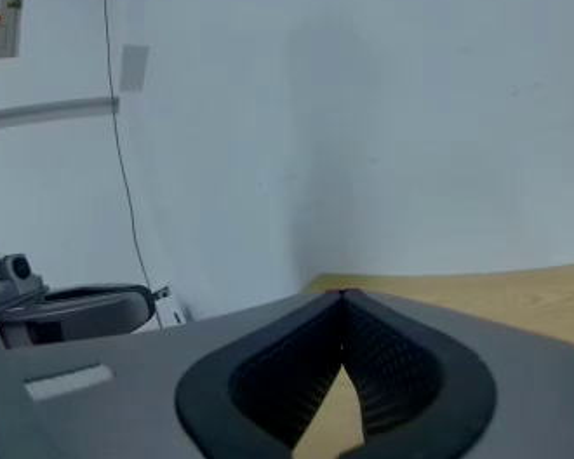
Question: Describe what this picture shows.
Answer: A grey and black gripper reaches over a light wood-coloured surface in front of a plain pale wall, with some dark equipment off to the left.

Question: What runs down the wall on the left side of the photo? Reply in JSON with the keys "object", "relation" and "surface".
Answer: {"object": "thin dark cable", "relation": "on", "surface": "wall"}

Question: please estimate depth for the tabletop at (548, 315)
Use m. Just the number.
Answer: 0.246

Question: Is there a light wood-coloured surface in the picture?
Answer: Yes, there is.

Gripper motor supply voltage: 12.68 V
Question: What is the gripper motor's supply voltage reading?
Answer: 12.68 V

